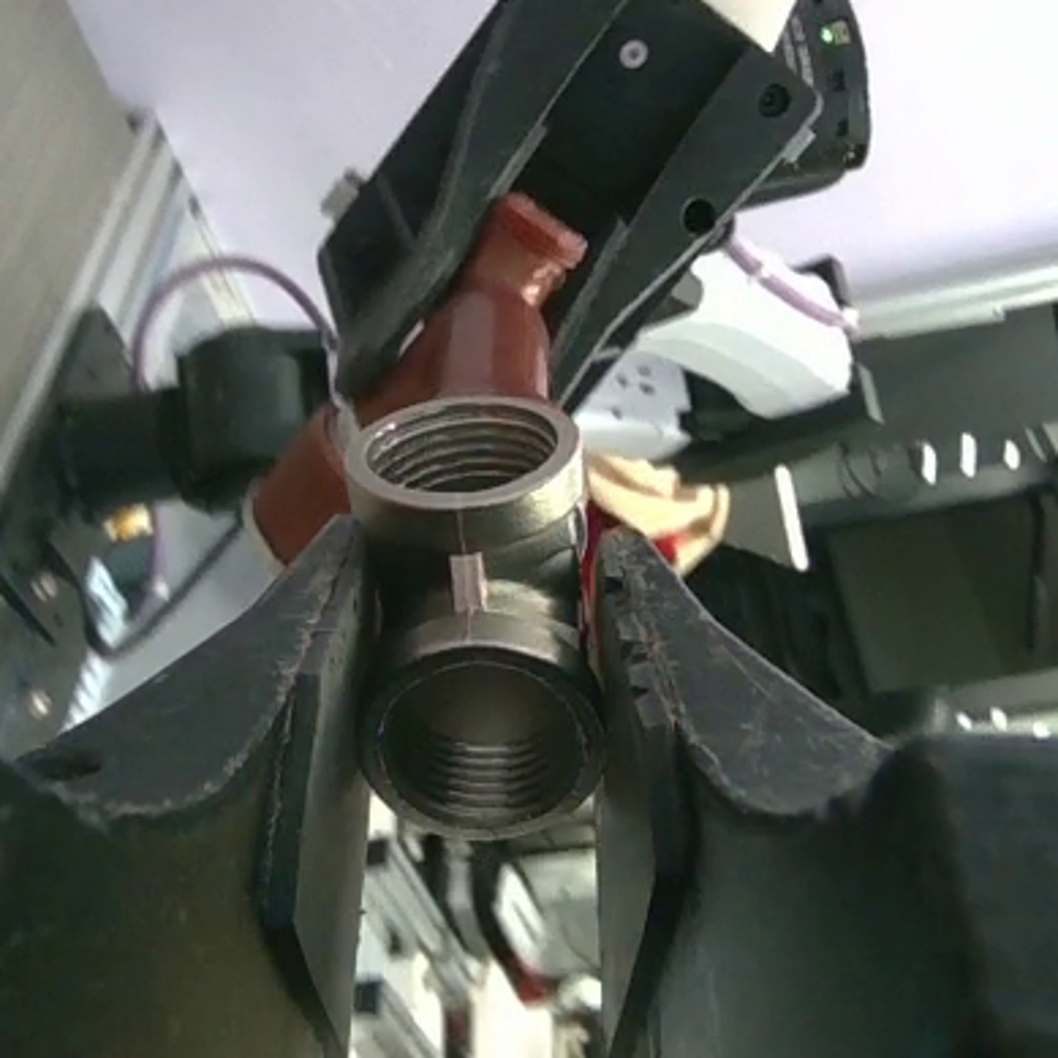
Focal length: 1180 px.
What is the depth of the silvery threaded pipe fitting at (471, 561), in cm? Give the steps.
Physical span ≈ 4.8 cm
Endpoints: (462, 397), (487, 837)
Apparent span = √((487 - 462)² + (837 - 397)²) = 441 px
Distance from the camera = focal length × physical span / apparent span = 1180 × 4.8 / 441 = 12.8 cm
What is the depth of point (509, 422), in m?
0.134
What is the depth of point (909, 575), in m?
4.958
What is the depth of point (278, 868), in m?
0.079
